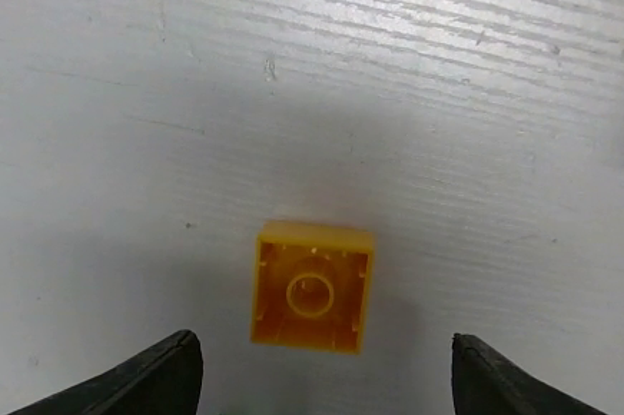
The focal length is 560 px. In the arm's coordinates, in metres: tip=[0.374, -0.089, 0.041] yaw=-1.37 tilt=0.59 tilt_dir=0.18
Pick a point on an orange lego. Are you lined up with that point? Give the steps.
Orange lego: at (312, 289)
Where the gripper would land: (325, 329)
Error right in the image ~ -0.003 m
Error up in the image ~ 0.011 m
Image right, in the arm's axes = (cos(yaw), sin(yaw)) = (cos(-1.37), sin(-1.37)) = (0.199, -0.980)
Image up, in the arm's axes = (-sin(yaw), cos(yaw)) = (0.980, 0.199)
Move = error right * image right + error up * image up = -0.003 * (0.199, -0.980) + 0.011 * (0.980, 0.199) = (0.010, 0.005) m
Target = tip + move = (0.374, -0.089) + (0.010, 0.005) = (0.384, -0.084) m
Distance to move = sqrt(0.010**2 + 0.005**2) = 0.011 m
Lined up (within 0.02 m)? 0.011 < 0.02, so yes
